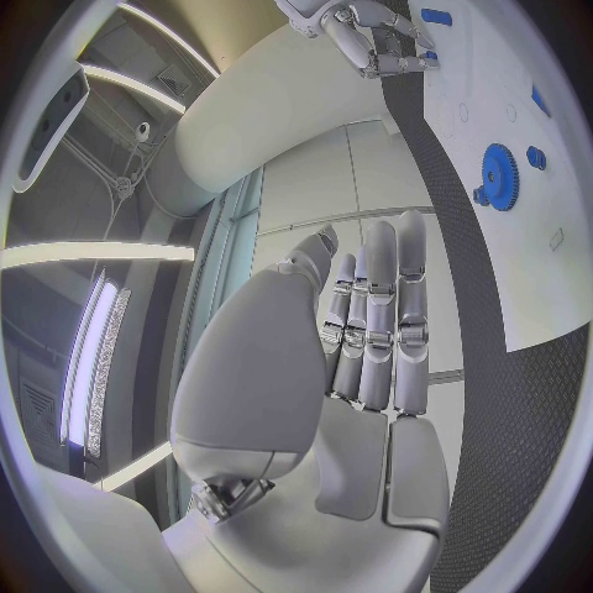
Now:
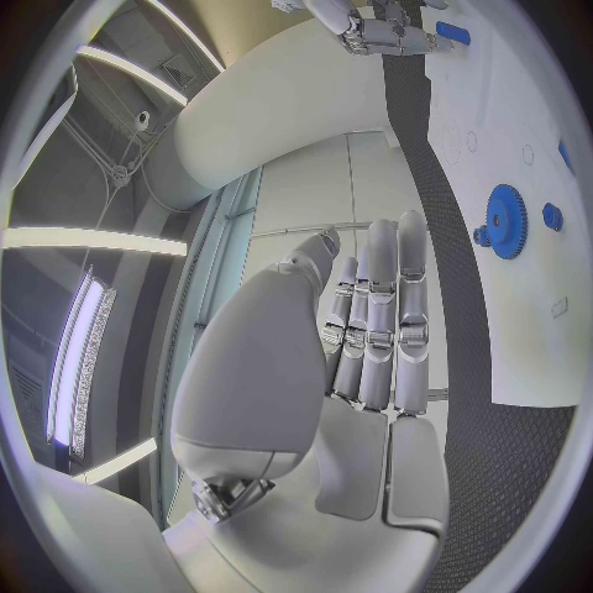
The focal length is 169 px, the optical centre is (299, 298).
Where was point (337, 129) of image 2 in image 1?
[336, 121]
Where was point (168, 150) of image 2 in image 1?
[170, 158]
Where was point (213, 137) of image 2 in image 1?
[214, 141]
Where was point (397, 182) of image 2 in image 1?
[398, 168]
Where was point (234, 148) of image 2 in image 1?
[235, 150]
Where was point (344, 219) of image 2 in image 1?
[348, 209]
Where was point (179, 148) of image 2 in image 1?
[181, 155]
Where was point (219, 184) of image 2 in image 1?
[221, 188]
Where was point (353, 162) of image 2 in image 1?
[354, 153]
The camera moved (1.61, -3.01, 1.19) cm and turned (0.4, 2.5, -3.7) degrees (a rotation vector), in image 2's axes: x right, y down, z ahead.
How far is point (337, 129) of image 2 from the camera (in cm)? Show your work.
Match in image 1: (336, 121)
Lens distortion: too large to triangulate
Estimated depth ≈ 85.8 cm
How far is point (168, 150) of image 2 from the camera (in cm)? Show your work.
Match in image 1: (170, 158)
Lens distortion: too large to triangulate
Estimated depth ≈ 99.0 cm
